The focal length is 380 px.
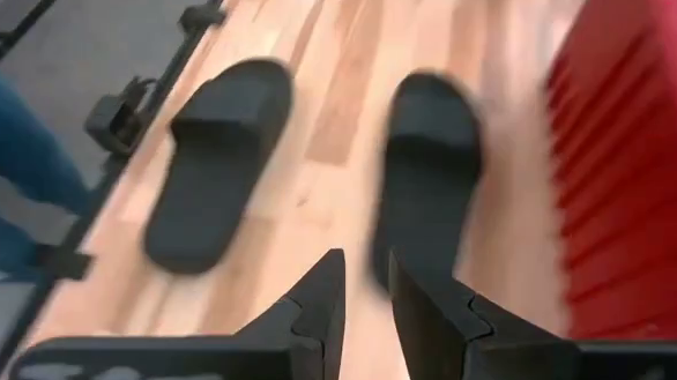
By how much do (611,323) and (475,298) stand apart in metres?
0.261

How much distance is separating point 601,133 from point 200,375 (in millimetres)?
367

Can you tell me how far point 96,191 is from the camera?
38.6cm

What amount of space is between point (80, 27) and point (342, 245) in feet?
7.075

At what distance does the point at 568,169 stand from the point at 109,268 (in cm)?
45.4

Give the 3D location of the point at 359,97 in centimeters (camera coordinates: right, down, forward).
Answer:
(2.6, -11.1, 45.3)

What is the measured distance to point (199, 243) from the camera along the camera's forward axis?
0.329 m

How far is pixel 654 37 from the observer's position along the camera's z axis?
0.258 m

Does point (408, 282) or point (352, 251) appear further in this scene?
point (352, 251)

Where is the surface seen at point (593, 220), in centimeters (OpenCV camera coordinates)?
(20.8, 2.5, 30.6)

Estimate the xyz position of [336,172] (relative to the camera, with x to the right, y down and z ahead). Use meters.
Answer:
(-0.002, -0.019, 0.404)

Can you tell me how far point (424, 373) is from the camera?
0.255ft

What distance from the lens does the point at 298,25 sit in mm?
511

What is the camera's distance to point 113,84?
166.3 centimetres

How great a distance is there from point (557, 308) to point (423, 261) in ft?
0.436

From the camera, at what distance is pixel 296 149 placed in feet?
1.369

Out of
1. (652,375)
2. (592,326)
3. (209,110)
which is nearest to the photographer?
(652,375)

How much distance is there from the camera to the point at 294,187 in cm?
39.5

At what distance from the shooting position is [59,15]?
6.224ft

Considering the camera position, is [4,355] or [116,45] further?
[116,45]

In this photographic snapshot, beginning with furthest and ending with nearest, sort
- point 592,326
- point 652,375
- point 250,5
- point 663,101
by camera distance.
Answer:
point 250,5 → point 592,326 → point 663,101 → point 652,375

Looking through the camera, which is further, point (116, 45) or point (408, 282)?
point (116, 45)

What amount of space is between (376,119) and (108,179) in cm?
30.1
